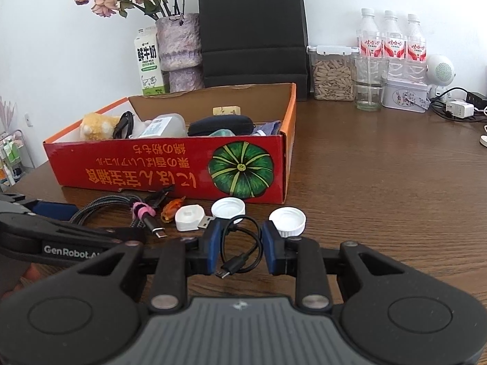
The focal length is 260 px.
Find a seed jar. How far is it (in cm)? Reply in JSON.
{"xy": [332, 75], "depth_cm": 53.1}
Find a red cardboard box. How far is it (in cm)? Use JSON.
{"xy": [171, 165], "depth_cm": 24.4}
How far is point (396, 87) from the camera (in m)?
0.466
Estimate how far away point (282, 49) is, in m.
0.532
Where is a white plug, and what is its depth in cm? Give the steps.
Pixel: (189, 216)
Endpoints: (174, 220), (204, 215)
Apparent span = sqrt((204 - 174)^2 + (220 - 215)^2) = 30 px
Actual span: about 2.7 cm
Distance from the camera = focal length * actual span / apparent span = 260 * 2.7 / 30 = 23.4 cm
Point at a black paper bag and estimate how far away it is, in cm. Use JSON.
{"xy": [253, 27], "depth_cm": 53.2}
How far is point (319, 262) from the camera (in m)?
0.076
